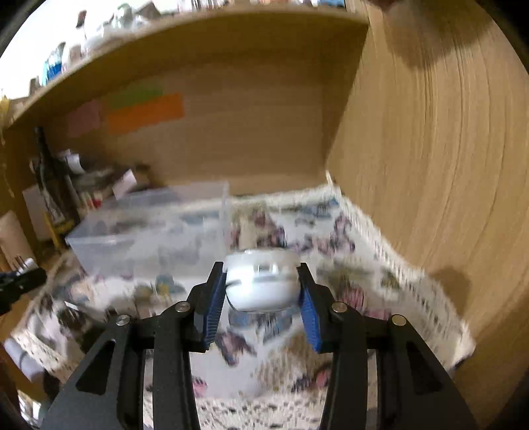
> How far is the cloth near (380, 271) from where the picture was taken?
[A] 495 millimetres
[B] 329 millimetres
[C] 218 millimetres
C
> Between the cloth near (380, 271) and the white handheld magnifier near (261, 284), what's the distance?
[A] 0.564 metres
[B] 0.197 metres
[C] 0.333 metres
B
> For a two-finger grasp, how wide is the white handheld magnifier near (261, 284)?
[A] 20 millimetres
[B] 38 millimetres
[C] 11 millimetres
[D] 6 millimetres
B
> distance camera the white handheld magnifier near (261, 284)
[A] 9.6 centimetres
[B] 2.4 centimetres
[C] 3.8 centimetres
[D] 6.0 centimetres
A
